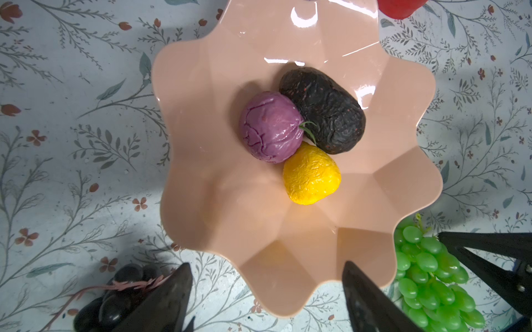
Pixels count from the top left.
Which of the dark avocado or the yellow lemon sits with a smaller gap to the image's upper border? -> the dark avocado
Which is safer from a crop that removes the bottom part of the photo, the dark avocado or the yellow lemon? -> the dark avocado
